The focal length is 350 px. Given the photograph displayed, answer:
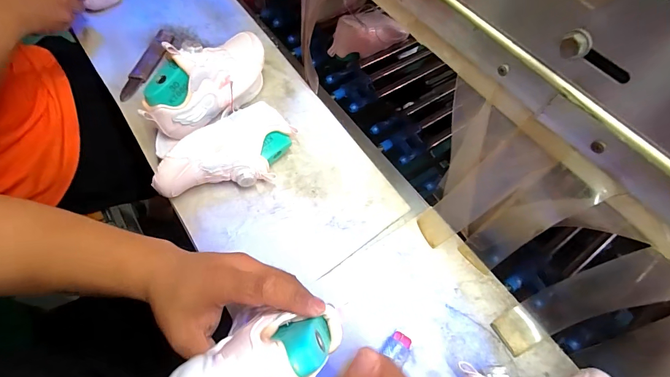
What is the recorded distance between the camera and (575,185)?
309 mm

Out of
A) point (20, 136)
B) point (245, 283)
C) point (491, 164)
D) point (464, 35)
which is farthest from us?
point (20, 136)

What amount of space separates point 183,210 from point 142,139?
159mm

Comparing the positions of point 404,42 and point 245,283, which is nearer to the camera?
point 245,283

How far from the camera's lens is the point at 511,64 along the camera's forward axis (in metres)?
0.301

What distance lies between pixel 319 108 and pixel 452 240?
0.944 ft

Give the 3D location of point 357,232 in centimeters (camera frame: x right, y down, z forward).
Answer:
(3.0, 5.8, 45.9)

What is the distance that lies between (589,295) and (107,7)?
2.895 ft

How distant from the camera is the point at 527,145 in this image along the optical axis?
1.058 ft

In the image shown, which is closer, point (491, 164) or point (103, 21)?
point (491, 164)

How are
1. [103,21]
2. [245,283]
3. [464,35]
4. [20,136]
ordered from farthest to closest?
[103,21]
[20,136]
[464,35]
[245,283]

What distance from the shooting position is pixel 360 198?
1.581 feet

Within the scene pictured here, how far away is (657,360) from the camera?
0.336 meters

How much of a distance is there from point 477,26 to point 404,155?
0.943ft

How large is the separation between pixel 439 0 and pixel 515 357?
38.9 cm

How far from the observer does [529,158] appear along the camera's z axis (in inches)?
12.90

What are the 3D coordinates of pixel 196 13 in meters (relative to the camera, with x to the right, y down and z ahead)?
(-0.268, -0.336, 0.670)

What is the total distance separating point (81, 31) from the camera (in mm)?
609

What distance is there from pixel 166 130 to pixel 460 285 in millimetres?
433

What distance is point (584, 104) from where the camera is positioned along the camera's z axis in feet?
0.871

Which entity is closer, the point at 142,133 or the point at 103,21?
the point at 142,133

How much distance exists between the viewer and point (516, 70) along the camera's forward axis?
0.985 ft

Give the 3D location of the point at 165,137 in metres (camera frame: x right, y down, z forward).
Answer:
(-0.245, -0.073, 0.504)
